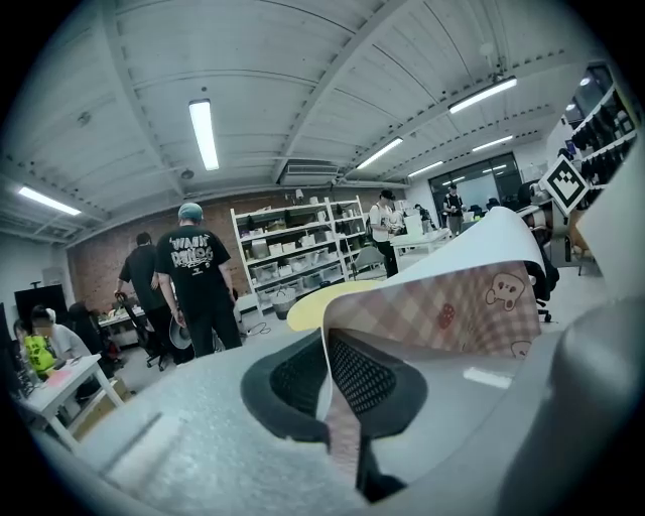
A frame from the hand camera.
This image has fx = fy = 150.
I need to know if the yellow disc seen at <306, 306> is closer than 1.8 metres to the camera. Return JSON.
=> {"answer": true}
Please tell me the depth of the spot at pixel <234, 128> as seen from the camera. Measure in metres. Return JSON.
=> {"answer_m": 1.55}
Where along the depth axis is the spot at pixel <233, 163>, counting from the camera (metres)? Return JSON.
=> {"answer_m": 2.34}
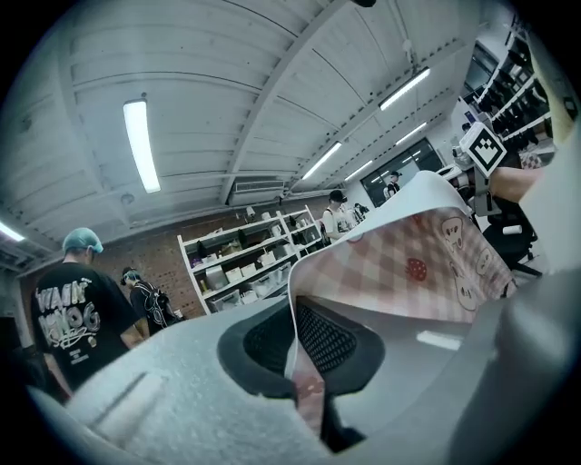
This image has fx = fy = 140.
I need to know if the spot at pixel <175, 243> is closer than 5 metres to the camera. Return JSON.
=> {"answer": true}
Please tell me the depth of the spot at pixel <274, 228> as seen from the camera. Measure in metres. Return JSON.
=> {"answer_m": 2.93}
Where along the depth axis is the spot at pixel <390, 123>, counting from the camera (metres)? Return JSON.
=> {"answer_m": 2.68}
